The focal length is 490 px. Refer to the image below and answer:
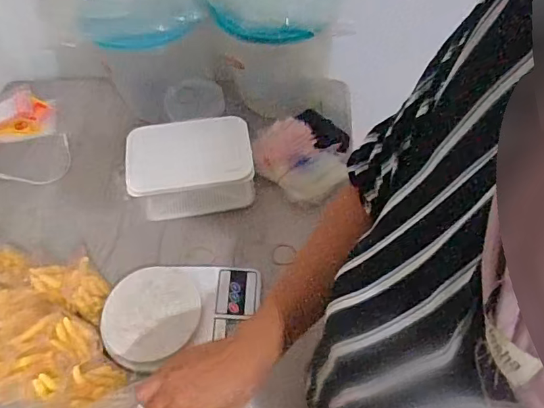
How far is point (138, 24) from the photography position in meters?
0.775

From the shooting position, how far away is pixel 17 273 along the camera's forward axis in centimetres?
69.5

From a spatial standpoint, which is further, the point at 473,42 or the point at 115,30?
the point at 115,30

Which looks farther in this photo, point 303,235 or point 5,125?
point 5,125

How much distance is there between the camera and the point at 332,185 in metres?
0.795

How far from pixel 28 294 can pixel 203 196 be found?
11.19 inches

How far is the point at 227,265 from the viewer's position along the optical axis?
2.487 ft

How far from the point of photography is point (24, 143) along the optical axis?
2.947 ft

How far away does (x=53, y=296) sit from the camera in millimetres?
660

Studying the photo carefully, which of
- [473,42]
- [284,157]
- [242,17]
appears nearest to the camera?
[473,42]

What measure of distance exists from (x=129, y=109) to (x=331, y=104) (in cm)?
36.2

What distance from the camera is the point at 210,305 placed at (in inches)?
27.74

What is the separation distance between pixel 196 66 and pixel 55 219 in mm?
357

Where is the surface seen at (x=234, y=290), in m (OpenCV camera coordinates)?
(-0.055, 0.127, 0.715)

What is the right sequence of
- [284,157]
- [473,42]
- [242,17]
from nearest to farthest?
[473,42] < [242,17] < [284,157]

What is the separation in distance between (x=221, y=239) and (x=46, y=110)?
1.371ft

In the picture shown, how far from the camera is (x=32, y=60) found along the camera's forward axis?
843 millimetres

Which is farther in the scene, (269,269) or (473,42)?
(269,269)

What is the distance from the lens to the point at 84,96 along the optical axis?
878mm

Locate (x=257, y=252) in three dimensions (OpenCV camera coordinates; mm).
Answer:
(-23, 77, 765)

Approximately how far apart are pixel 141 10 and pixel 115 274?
414 mm

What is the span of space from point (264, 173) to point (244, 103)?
6.13 inches

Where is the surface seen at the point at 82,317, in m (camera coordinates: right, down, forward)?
(-0.265, 0.159, 0.689)
